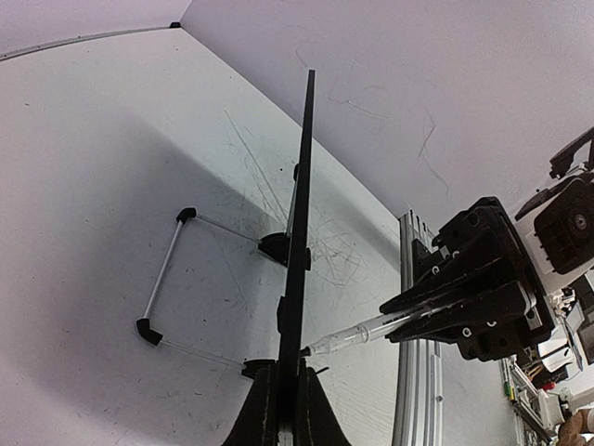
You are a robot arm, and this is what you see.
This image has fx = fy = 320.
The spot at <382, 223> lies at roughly 67 cm from the camera.
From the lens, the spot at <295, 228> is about 12 cm away.
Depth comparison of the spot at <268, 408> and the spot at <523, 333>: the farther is the spot at <523, 333>.
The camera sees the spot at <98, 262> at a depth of 24 cm.
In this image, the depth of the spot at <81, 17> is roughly 37 cm.
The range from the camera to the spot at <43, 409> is 14 cm.
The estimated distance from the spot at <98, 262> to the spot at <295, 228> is 21 cm.
